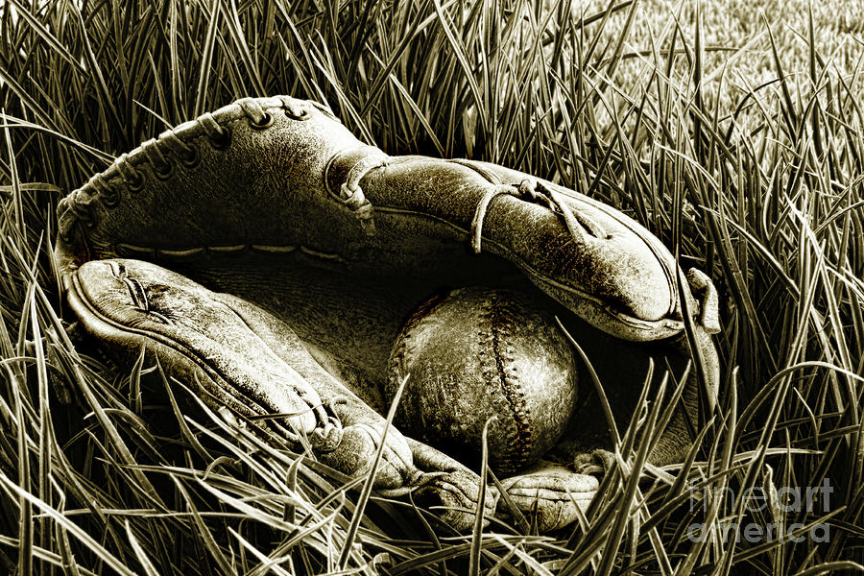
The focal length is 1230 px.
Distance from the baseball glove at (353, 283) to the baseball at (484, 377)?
I'd say 9cm.

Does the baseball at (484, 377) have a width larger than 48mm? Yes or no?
yes

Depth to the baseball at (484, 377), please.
46cm or so.

